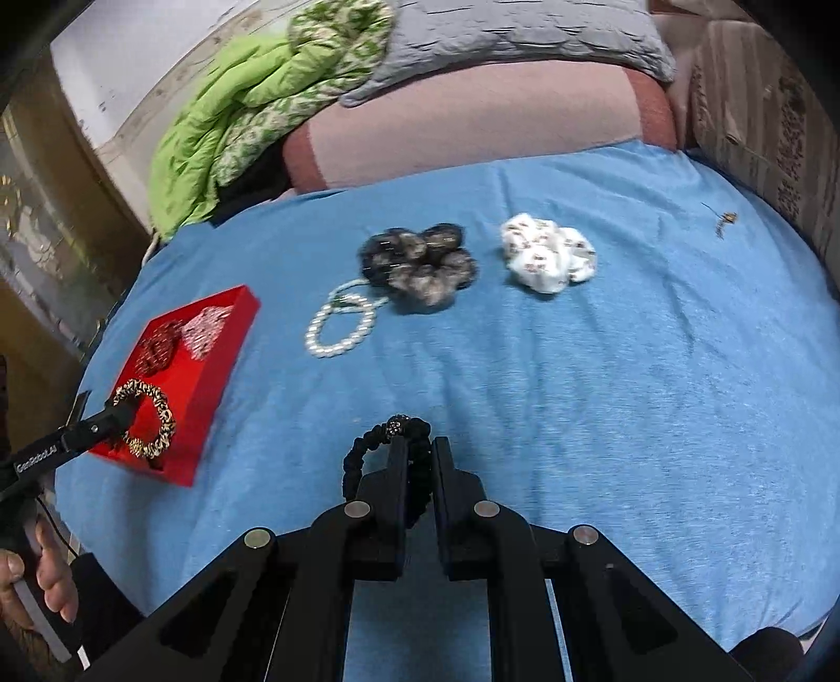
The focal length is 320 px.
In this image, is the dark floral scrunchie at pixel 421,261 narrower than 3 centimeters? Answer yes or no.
No

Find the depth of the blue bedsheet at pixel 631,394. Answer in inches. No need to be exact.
Approximately 7 inches

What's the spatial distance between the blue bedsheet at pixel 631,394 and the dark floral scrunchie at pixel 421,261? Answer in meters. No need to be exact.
Approximately 0.19 meters

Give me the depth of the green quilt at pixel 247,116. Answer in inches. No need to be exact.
Approximately 20 inches

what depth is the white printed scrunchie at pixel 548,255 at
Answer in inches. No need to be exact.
Approximately 9 inches

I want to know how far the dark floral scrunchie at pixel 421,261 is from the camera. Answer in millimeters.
Approximately 254 millimeters

